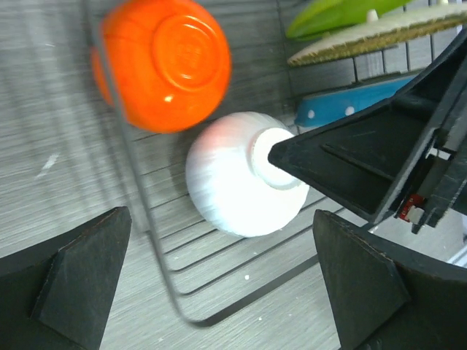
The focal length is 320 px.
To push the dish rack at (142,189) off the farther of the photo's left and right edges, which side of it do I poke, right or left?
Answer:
left
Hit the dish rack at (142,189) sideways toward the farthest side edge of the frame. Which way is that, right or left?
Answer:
right
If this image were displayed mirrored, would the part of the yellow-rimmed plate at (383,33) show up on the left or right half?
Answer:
left
